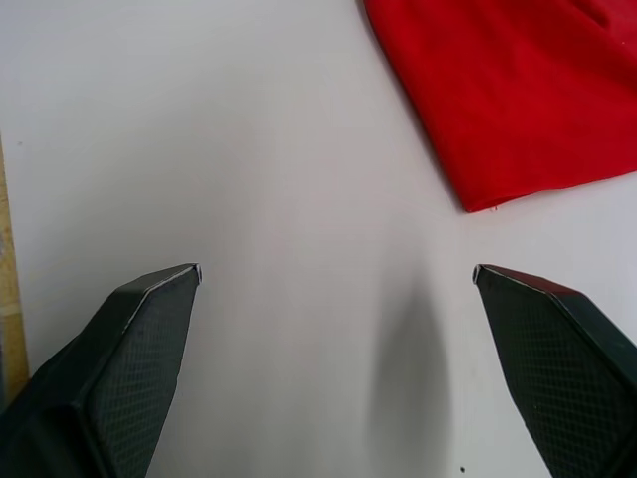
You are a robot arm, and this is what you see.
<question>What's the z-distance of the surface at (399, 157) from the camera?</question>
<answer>6.0 inches</answer>
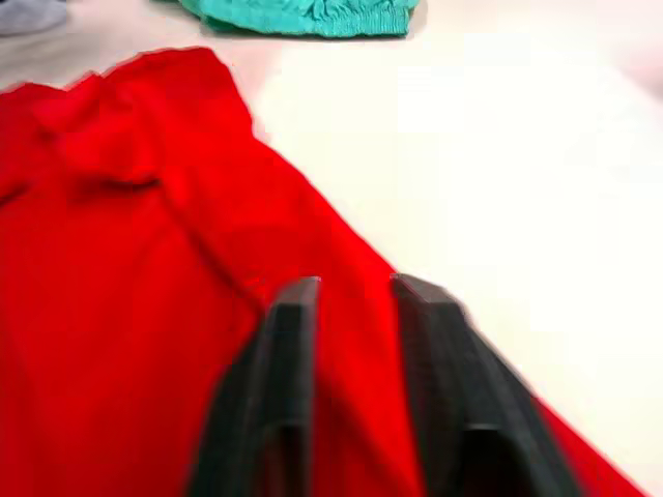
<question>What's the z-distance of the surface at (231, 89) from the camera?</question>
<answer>11.3 inches</answer>
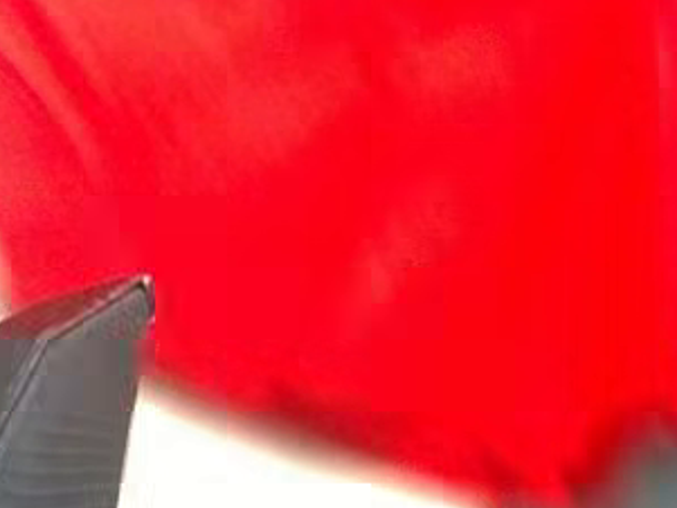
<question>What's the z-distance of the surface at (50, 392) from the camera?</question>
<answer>2.9 inches</answer>
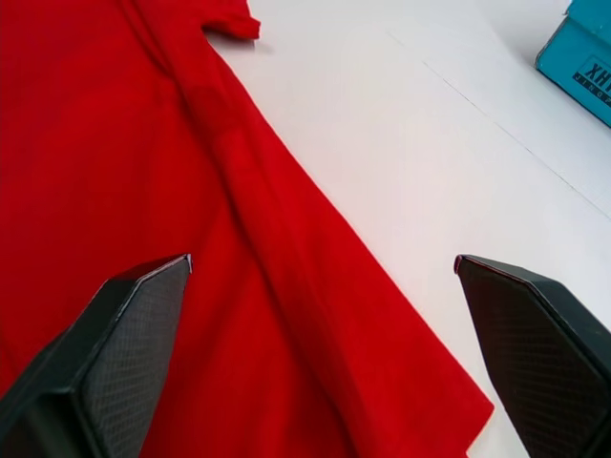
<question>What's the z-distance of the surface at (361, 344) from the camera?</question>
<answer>5.8 inches</answer>
